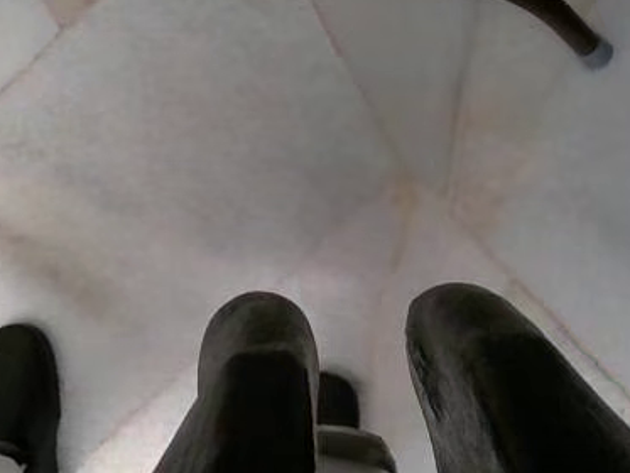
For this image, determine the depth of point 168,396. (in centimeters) 62.7 cm.
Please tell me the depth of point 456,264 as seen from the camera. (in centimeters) 63.9 cm.
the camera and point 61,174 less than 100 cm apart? Yes.
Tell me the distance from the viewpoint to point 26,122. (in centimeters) 65.2 cm.
